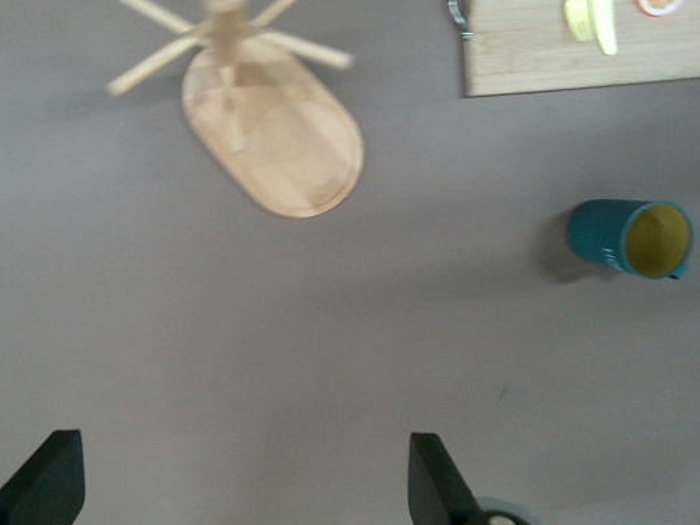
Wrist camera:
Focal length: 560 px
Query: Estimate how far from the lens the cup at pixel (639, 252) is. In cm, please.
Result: 63.1 centimetres
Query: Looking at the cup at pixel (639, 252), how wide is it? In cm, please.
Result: 7.6 centimetres
